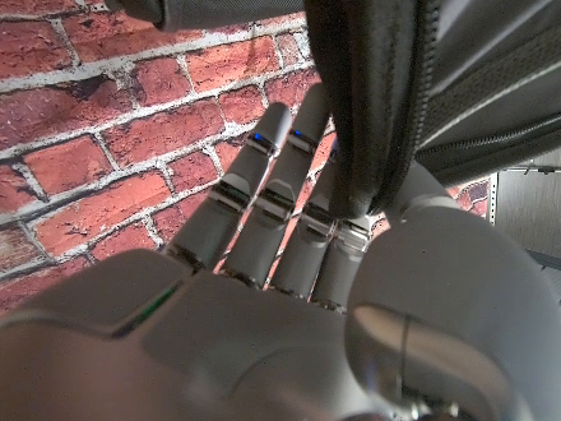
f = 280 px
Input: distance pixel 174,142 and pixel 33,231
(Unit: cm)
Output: about 22.2 centimetres
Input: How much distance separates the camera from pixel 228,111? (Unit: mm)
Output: about 562 millimetres
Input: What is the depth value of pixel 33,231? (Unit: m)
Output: about 0.447 metres
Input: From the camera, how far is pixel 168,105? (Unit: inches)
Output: about 20.1 inches
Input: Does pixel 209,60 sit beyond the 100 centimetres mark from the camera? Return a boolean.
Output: false
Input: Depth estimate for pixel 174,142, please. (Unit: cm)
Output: about 52.6 centimetres
